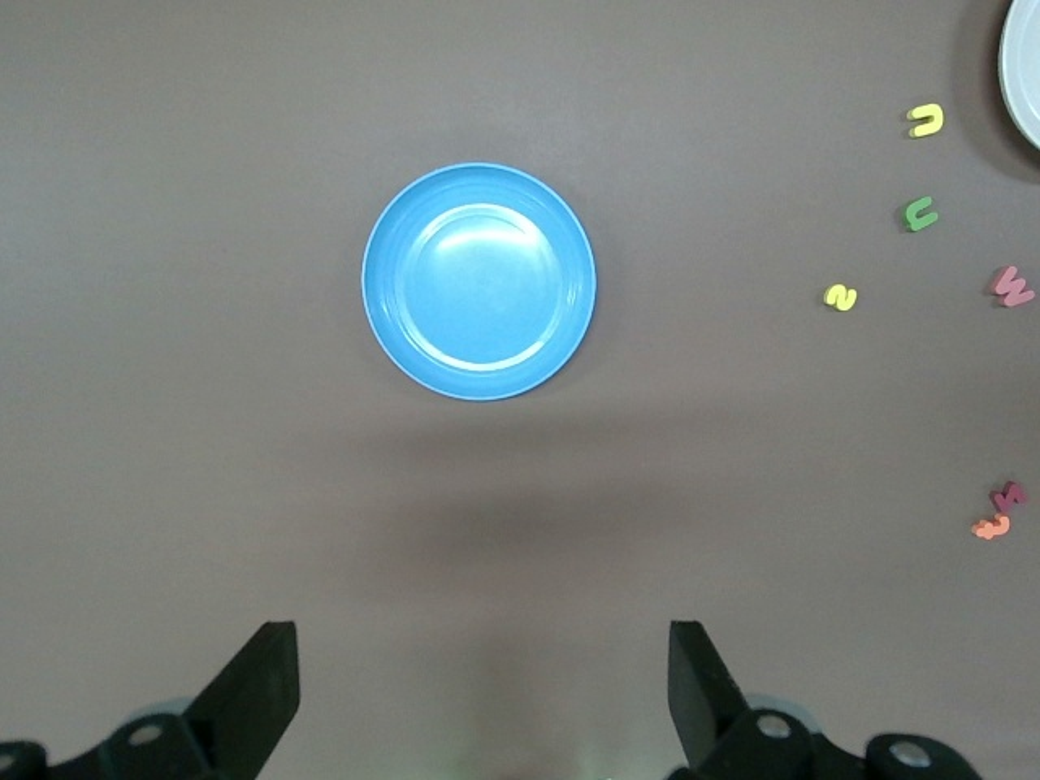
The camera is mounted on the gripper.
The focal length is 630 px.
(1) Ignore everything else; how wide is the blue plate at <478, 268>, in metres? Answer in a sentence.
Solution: In reality, the blue plate at <478, 268> is 0.197 metres wide.
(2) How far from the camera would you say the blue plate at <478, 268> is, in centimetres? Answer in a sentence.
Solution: The range from the camera to the blue plate at <478, 268> is 54.4 centimetres.
